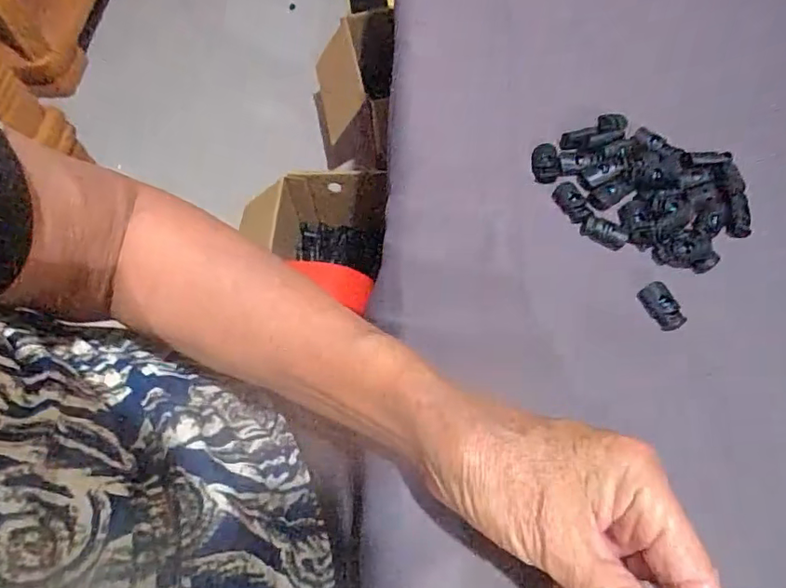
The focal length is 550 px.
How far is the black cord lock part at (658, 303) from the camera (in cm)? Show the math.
Endpoints: (647, 284), (678, 328)
Actual size ≈ 3.1 cm
Size in pixels = sqrt((678 - 647)^2 + (328 - 284)^2) = 54 px
Depth = focal length * actual size / size in pixels = 550 * 3.1 / 54 = 31.6 cm
